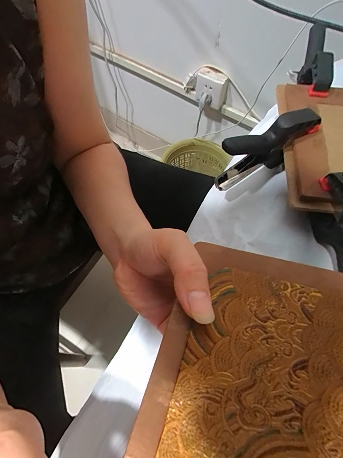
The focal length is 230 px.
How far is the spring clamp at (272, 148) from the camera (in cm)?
23.8
